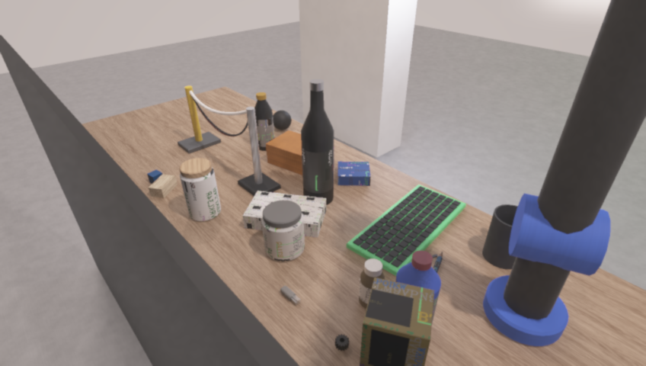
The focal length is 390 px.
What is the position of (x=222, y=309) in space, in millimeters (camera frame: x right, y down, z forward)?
(-80, 100, 306)

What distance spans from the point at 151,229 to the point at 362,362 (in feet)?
0.93

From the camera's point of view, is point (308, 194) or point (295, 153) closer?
point (308, 194)

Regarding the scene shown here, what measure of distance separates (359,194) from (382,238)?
7.49 inches

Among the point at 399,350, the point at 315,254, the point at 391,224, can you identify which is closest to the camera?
the point at 399,350

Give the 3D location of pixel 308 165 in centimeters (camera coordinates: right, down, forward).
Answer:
(-3.2, -3.9, 89.3)

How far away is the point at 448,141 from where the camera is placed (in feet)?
8.52

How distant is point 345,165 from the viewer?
1.05m

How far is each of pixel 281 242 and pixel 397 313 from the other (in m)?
0.37

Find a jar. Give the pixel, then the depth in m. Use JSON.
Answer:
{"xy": [199, 189], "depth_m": 0.852}

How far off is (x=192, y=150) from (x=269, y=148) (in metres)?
0.26

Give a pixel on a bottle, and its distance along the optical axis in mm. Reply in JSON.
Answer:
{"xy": [263, 120], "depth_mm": 1137}

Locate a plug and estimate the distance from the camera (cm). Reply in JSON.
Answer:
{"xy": [290, 295], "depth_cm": 70.5}

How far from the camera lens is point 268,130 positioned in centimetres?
115.9

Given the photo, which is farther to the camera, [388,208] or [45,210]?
[45,210]

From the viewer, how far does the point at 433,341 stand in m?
0.64

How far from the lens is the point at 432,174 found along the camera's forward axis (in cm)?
224.4

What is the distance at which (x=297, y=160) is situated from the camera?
3.455 feet

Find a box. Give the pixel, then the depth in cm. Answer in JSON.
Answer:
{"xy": [353, 173], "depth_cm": 102.1}

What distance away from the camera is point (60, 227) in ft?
6.13

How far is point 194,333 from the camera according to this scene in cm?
42.0
